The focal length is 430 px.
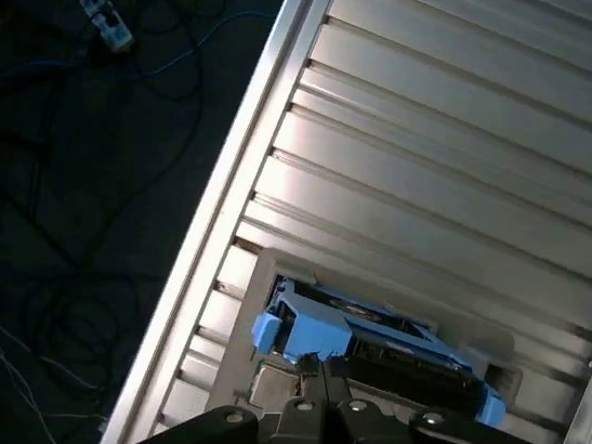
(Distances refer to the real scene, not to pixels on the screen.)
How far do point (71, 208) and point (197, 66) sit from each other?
507 millimetres

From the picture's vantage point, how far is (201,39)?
114.8 centimetres

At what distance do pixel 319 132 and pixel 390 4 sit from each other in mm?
121

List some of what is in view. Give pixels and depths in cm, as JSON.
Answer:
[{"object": "disk", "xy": [377, 342], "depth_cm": 19.8}, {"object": "shallow grey holder", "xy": [263, 269], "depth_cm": 34.1}, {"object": "light-blue rail", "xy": [301, 331], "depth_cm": 19.1}]

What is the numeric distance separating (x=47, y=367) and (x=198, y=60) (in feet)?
3.041

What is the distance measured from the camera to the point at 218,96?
3.764 feet

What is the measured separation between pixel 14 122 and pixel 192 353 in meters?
1.086

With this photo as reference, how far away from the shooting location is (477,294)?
0.349 m

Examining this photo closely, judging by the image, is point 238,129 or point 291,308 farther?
point 238,129

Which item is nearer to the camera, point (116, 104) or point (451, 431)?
point (451, 431)

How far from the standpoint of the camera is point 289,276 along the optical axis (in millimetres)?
309

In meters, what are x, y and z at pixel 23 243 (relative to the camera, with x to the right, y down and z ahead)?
(-0.733, 0.057, 1.131)

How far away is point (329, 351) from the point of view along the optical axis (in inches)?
7.51

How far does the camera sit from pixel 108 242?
3.718ft

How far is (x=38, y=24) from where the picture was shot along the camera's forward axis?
112.1 cm

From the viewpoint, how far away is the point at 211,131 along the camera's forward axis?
1.144 metres

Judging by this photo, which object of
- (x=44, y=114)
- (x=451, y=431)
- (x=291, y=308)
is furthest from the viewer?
(x=44, y=114)

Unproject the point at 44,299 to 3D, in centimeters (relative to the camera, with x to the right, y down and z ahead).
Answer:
(-67.5, 20.8, 113.3)
